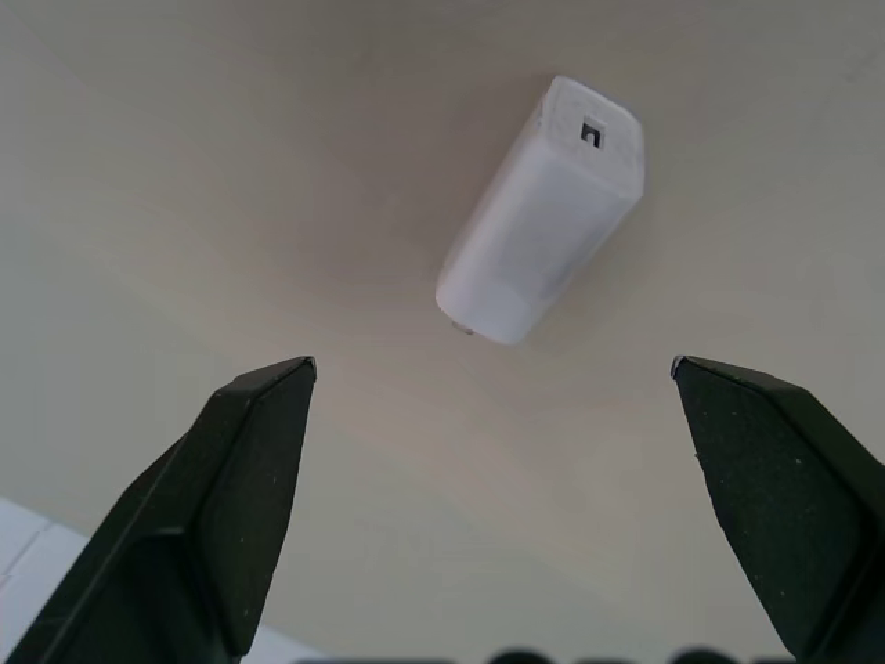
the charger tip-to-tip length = 62 millimetres
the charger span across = 27 millimetres
